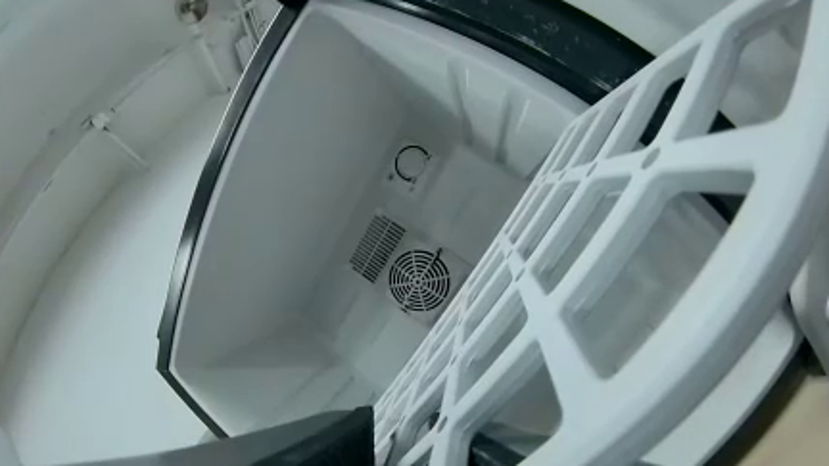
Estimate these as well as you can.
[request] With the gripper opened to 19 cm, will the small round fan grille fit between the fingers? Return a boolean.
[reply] true
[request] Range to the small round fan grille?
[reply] 36.1 cm
